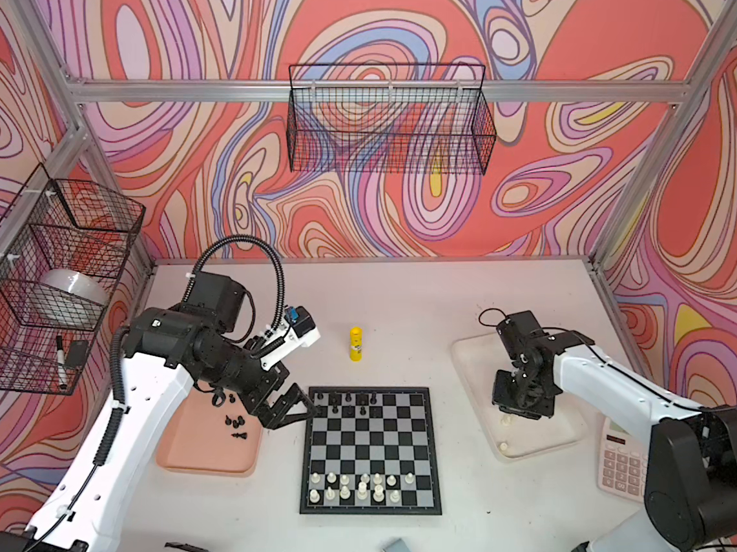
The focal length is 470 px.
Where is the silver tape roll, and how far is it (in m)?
(75, 283), 0.753 m
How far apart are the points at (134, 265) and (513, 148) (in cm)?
96.7
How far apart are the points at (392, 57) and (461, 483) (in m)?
0.815
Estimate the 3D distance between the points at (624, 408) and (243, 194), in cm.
90.1
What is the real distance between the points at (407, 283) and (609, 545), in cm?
75.0
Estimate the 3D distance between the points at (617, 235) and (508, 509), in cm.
76.3
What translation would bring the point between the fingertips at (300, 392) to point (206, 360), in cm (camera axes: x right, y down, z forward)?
-8.1, -7.1, -19.3
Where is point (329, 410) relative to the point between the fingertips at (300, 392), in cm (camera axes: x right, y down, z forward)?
3.2, 7.7, 22.9
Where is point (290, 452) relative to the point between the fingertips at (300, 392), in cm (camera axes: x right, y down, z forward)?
-4.1, 15.2, 20.3
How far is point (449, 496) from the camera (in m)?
0.857
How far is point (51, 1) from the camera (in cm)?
80.6
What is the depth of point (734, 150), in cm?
84.1
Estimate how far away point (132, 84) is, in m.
0.919
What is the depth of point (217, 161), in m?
1.060
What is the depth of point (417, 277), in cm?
125.9
